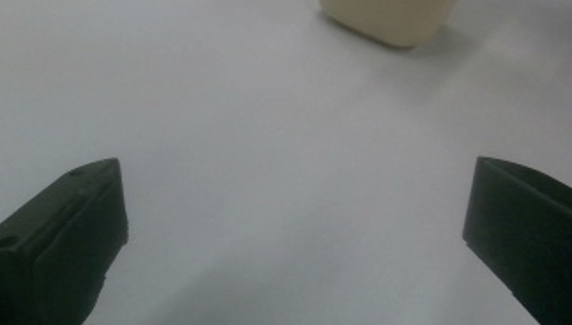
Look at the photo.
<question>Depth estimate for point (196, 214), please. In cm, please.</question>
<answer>15.2 centimeters</answer>
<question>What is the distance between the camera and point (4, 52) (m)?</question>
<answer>0.197 meters</answer>
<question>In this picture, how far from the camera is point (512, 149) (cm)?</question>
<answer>20.8 centimeters</answer>
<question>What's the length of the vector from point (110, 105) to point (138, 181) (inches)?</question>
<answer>2.0 inches</answer>
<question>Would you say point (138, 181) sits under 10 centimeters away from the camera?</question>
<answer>no</answer>
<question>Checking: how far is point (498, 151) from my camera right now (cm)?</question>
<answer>20.5 centimeters</answer>
